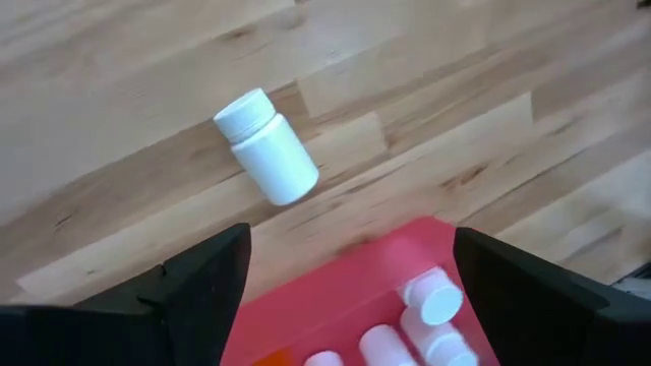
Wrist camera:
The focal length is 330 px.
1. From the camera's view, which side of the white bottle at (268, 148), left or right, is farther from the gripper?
left
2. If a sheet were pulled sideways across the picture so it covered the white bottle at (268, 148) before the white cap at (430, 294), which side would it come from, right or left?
left
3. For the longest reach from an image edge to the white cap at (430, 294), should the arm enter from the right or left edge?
left
